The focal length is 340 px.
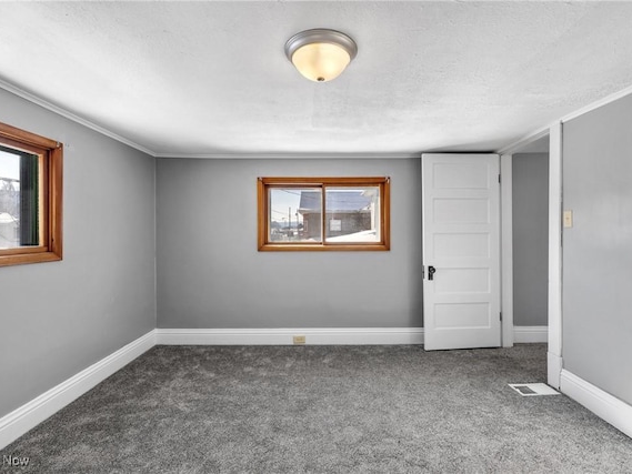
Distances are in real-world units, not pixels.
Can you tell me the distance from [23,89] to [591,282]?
412 centimetres

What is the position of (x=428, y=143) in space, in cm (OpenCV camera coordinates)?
(116, -97, 346)

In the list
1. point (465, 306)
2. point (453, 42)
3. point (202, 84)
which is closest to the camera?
point (453, 42)

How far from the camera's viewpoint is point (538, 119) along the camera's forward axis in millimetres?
2715

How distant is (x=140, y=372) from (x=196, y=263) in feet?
4.27

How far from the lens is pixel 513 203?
3943mm

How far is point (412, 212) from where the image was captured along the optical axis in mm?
4042

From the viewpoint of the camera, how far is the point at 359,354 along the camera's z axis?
12.1 feet

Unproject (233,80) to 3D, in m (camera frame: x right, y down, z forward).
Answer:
(-0.49, -0.93, 2.01)

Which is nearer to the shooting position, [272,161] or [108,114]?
[108,114]

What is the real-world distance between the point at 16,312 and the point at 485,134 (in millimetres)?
3954

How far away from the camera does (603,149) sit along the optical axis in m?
2.33

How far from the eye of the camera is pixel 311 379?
306cm

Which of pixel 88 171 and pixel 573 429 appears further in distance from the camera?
pixel 88 171

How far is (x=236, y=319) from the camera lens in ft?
13.4

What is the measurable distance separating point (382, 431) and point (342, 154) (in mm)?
2844

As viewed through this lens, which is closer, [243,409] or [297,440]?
[297,440]

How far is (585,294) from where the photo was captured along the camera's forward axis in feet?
8.18

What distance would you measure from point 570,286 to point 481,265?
1.15 meters

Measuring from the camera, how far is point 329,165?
404 cm

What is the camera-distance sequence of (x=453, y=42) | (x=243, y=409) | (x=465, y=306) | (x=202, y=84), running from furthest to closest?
(x=465, y=306), (x=243, y=409), (x=202, y=84), (x=453, y=42)

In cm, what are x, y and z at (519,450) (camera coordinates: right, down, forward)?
(124, 130, 202)

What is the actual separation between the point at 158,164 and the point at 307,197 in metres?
1.82
